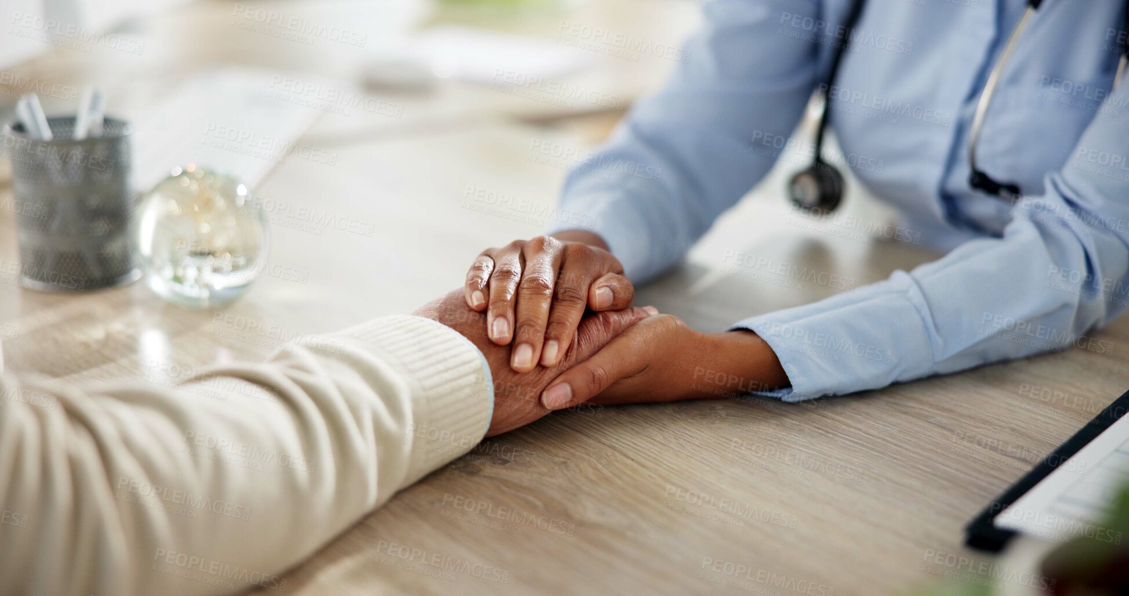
i need the depth for the spot at pixel [207, 250]
Use centimeters. Number only.
Answer: 84.8
Need to know the nearer one: the ribbed cuff at pixel [435, 386] or the blurred paper at pixel [493, 54].
Answer: ribbed cuff
I'd like the distance from the camera to the spot at pixel [433, 340]. Use centimeters. Number only.
Answer: 71.7
Please tell me the depth of the spot at pixel [293, 502] as seen from the camera. Use centimeters. Number only.
Answer: 62.0
Tell me how far it is between the ribbed cuff at pixel [435, 386] and the blurred paper at pixel [493, 54]. Use centimeters. Number only.
Answer: 106.6
distance camera the spot at pixel [465, 373]
Use centimeters. Number only.
Answer: 71.0
